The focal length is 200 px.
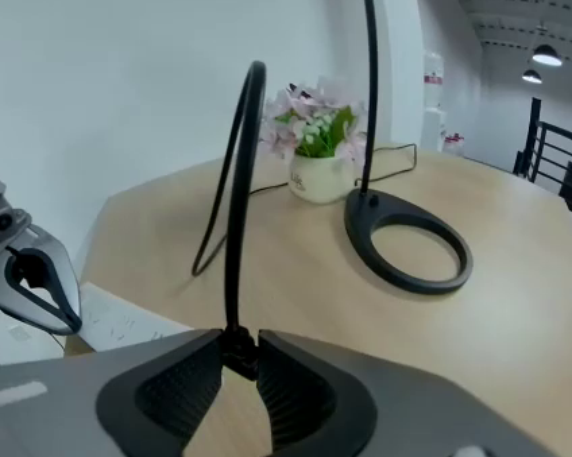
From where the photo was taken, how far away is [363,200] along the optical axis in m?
0.330

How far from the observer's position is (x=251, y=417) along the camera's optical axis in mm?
114

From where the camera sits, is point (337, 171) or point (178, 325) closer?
point (178, 325)

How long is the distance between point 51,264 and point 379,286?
33.6 centimetres

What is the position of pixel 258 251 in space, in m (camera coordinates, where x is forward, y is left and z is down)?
(0.268, 0.036, 0.031)

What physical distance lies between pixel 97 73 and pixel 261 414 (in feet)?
2.810

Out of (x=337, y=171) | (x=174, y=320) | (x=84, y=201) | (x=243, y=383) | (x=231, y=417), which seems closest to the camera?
(x=231, y=417)

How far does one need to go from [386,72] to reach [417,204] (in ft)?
3.092

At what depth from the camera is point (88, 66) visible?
33.2 cm

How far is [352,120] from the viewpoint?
0.279 meters

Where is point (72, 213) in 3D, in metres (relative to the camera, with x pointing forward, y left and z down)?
(0.464, 0.728, -0.057)

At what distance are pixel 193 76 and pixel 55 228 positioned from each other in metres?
0.744

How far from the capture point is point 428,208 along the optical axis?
345 millimetres

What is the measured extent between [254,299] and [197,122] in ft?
2.302

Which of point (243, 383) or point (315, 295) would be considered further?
point (315, 295)

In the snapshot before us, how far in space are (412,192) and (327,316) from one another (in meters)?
0.337

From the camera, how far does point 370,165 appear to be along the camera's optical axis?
0.306 metres

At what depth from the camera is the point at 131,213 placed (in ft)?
1.280

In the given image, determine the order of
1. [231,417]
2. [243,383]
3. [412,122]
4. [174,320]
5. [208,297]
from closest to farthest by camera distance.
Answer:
[231,417]
[243,383]
[174,320]
[208,297]
[412,122]

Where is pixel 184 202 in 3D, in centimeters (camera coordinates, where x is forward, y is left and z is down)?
(41.0, 22.3, -5.9)

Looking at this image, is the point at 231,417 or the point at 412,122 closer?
the point at 231,417

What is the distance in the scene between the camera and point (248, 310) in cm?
19.3

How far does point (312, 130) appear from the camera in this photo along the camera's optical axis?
272 mm
